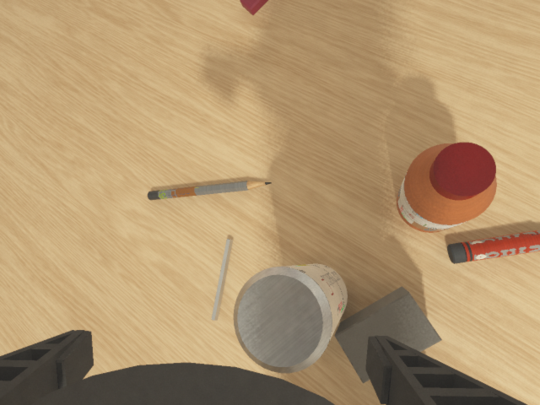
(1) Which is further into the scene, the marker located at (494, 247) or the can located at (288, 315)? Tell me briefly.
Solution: The marker is the farther one.
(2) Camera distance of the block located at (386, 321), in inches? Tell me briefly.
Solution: That's 9.0 inches.
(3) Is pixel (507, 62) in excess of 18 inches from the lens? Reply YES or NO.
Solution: NO
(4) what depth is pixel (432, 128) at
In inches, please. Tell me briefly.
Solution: That's 11.5 inches.
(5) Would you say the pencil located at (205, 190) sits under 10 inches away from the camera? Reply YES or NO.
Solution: NO
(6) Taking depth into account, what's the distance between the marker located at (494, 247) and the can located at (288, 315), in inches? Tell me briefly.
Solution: 7.1 inches
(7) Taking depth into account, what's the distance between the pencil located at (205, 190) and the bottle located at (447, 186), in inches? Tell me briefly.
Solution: roughly 8.8 inches
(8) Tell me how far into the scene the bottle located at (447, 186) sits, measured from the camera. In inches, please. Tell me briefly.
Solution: 7.1 inches from the camera.
